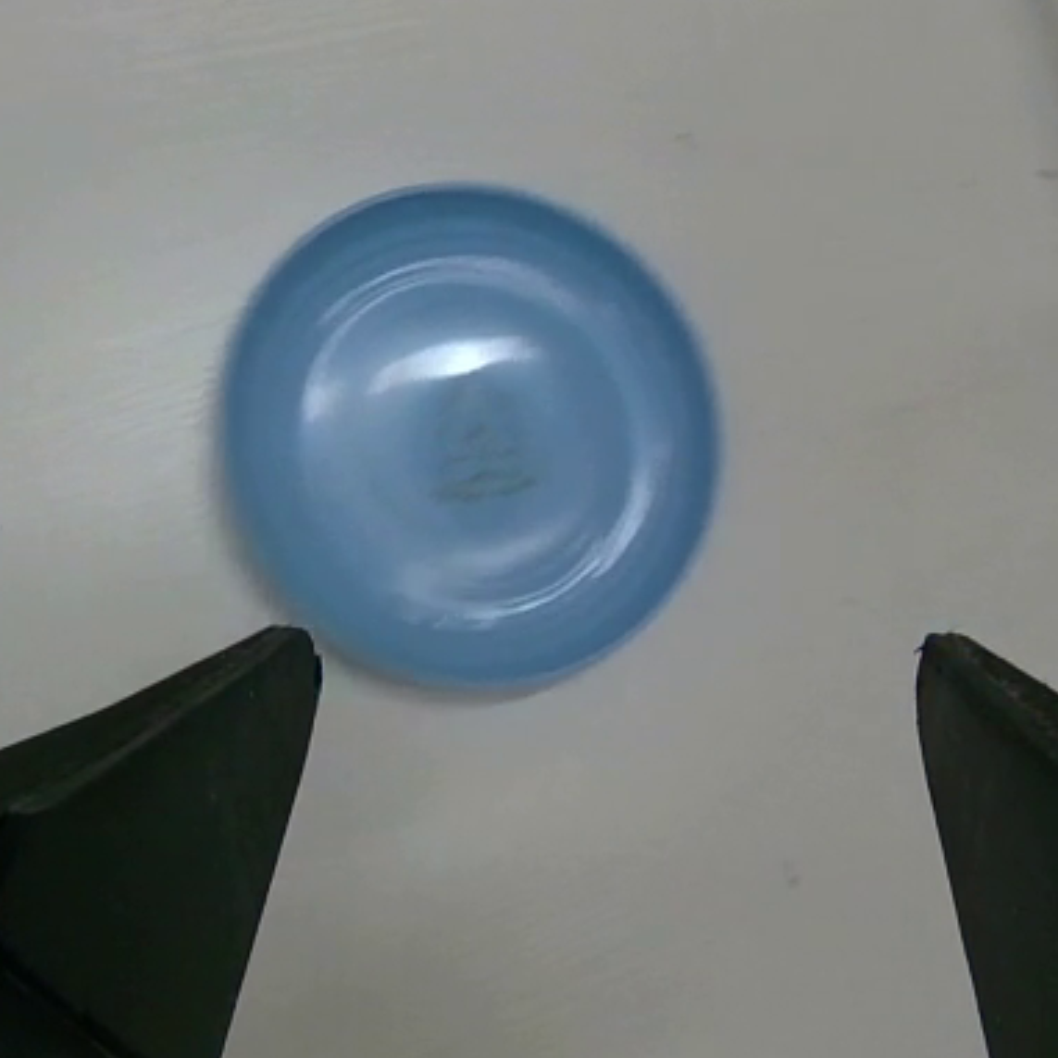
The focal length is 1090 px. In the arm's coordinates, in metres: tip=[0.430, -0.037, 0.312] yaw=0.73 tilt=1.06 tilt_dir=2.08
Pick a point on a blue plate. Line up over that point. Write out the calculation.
Blue plate: pixel (476, 420)
Going straight down, the gripper lands at: (363, 674)
Error right in the image ≈ 0.041 m
Error up in the image ≈ 0.103 m
Image right, in the arm's axes = (cos(yaw), sin(yaw)) = (cos(0.73), sin(0.73)) = (0.745, 0.667)
Image up, in the arm's axes = (-sin(yaw), cos(yaw)) = (-0.667, 0.745)
Move = error right × image right + error up × image up = 0.041 × (0.745, 0.667) + 0.103 × (-0.667, 0.745) = (-0.038, 0.104) m
Target = tip + move = (0.430, -0.037) + (-0.038, 0.104) = (0.392, 0.067) m
Distance to move = √((-0.038)² + 0.104²) = 0.111 m
Already lined up (within 0.02 m)? 0.111 ≥ 0.02, so no
